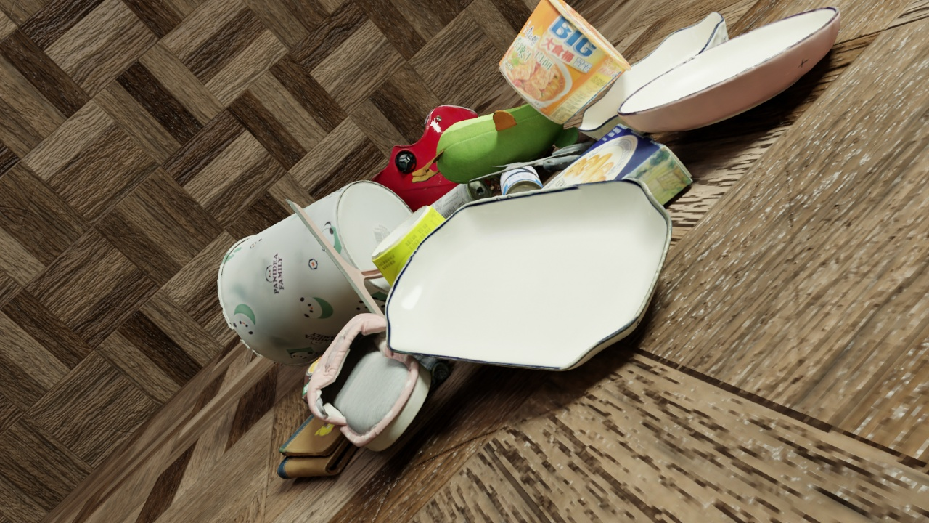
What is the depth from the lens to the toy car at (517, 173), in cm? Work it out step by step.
Edge pixels: (490, 174), (550, 161)
Real span across the view ≈ 9.8 cm
Apparent span = √((550 - 490)² + (174 - 161)²) = 61 px
Focal length ≈ 670 px
Depth = focal length × real span / apparent span = 670 × 9.8 / 61 = 107.6 cm
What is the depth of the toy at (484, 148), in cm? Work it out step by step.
Edge pixels: (413, 179), (575, 128)
Real span across the view ≈ 24.5 cm
Apparent span = √((575 - 413)² + (179 - 128)²) = 170 px
Depth = focal length × real span / apparent span = 670 × 24.5 / 170 = 96.6 cm
